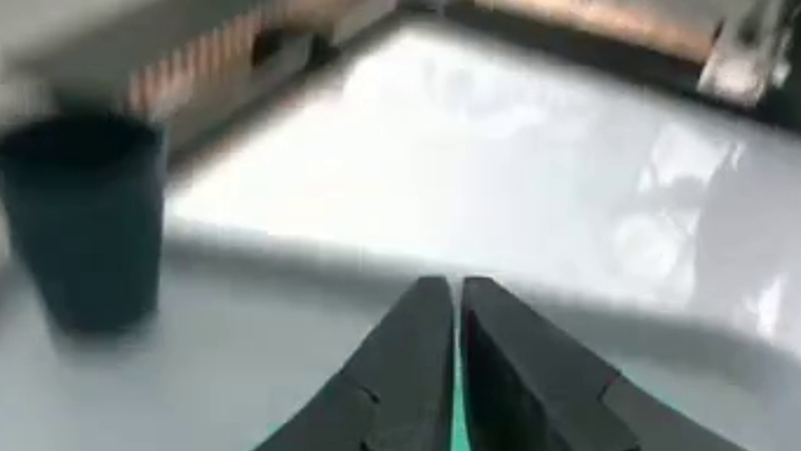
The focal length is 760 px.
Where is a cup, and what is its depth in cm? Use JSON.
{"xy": [81, 219], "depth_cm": 33.1}
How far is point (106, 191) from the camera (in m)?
0.327
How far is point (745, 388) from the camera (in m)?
0.401
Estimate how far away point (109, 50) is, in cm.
248.6
